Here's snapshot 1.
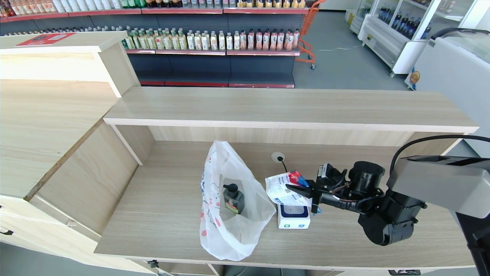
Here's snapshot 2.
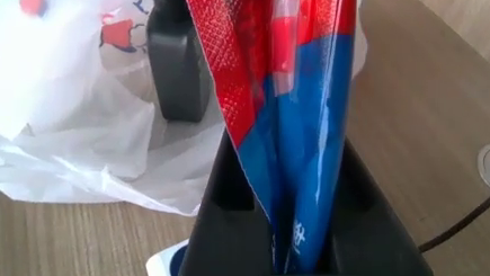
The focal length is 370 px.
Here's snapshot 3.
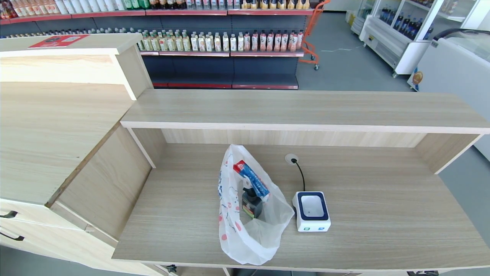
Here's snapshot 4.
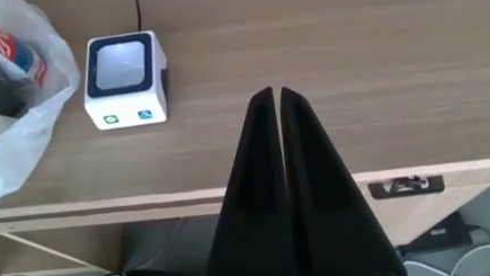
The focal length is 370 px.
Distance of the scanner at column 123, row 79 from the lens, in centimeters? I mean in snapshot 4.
46.6
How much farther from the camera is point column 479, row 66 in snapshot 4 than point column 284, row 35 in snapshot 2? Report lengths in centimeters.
44.5
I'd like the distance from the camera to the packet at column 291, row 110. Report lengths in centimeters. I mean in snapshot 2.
7.7
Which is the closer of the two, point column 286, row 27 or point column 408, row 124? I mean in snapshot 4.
point column 408, row 124
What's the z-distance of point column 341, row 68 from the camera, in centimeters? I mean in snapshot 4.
52.7
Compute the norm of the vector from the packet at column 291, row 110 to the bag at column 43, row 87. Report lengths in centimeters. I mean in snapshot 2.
25.0
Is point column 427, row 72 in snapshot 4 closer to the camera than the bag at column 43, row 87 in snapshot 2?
no
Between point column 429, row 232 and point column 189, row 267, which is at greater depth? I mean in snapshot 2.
point column 429, row 232
